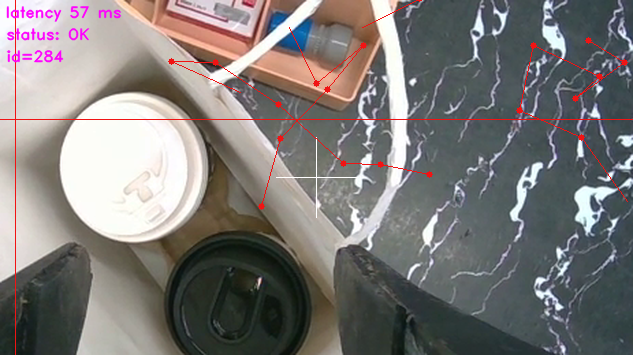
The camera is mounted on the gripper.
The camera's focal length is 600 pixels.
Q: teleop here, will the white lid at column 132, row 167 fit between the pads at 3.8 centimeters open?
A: no
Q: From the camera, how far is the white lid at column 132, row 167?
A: 34.3 centimeters
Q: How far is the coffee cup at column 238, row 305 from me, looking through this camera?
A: 34.1 centimeters
